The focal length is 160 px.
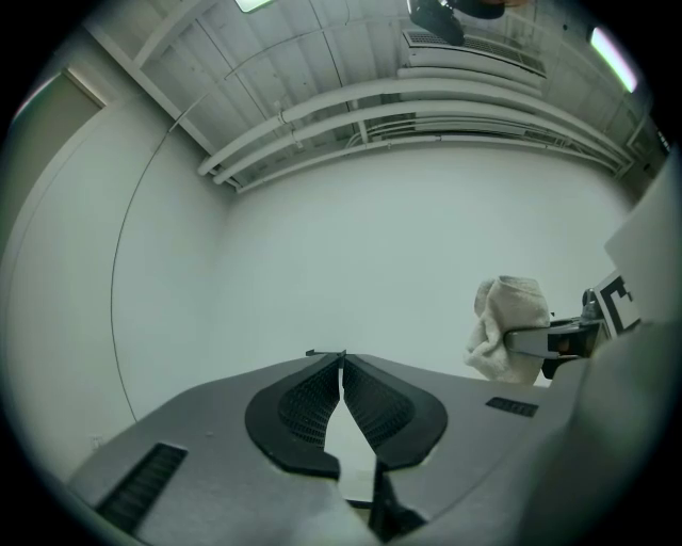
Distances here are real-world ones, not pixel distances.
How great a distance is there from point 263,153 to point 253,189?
0.553 metres

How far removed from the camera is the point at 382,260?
0.927 meters

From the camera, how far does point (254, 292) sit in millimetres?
1132

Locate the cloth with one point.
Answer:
[509, 327]

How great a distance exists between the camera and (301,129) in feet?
3.246

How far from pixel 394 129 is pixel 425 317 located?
1.475m

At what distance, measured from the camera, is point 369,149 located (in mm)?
1237

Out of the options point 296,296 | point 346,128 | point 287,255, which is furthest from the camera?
point 346,128

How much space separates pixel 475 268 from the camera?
75.7 centimetres

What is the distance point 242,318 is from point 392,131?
1983 millimetres

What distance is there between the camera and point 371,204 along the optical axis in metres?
1.056

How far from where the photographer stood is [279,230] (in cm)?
122.9

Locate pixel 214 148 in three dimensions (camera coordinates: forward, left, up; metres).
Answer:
(1.117, 1.250, 1.236)

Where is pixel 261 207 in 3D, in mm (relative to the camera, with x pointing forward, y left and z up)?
(1399, 757, 629)

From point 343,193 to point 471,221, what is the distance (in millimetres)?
909

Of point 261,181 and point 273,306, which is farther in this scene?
point 261,181

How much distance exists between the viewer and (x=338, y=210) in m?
1.119

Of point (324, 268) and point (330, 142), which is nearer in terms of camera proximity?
point (324, 268)
